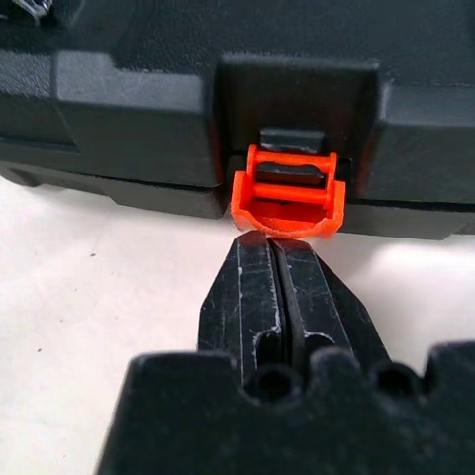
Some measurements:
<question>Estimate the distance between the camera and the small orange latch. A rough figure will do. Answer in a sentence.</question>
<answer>From the lens, the small orange latch is about 0.10 m away.</answer>
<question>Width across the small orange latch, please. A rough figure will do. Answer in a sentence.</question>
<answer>The real-world width of the small orange latch is close to 0.03 m.</answer>
